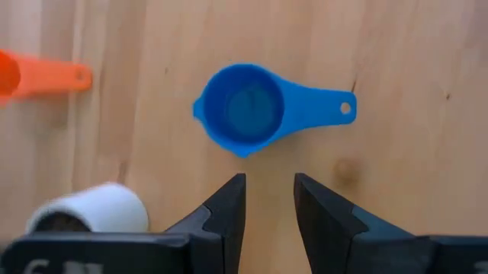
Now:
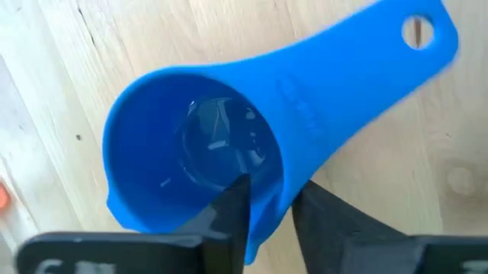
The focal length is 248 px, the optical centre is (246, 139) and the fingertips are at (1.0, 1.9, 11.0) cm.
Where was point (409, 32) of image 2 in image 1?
[343, 106]
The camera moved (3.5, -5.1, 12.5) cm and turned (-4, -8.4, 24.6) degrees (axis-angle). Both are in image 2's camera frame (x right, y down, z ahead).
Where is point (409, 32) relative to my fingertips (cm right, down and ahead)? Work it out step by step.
In image 1: (343, 106)
Lens distortion: small
Without the rotation = (343, 106) rotated by (4, 8.4, -24.6) degrees = (360, 37)
Disparity in x = 360 - 409 = -49 px
Pixels from centre = 360 - 246 = 114 px
Depth = (focal length · move right - pixels from centre · move ahead) / disparity = (248 · 3.5 - 114 · 12.5) / (-49) = (868 - 1425) / (-49) = -557 / (-49) = 11.4 cm
Right of the camera = (x - centre x) · depth / focal length = (409 - 246) · 11.4 / 248 = 7.5 cm
Down from the camera = (y - centre y) · depth / focal length = (32 - 139) · 11.4 / 248 = -4.9 cm
Offset = (right, down, depth) - fingertips = (7.5, -4.9, 11.4) - (1.0, 1.9, 11.0) = (6.5, -6.8, 0.4) cm
If I closed now, would that point be between the fingertips? no
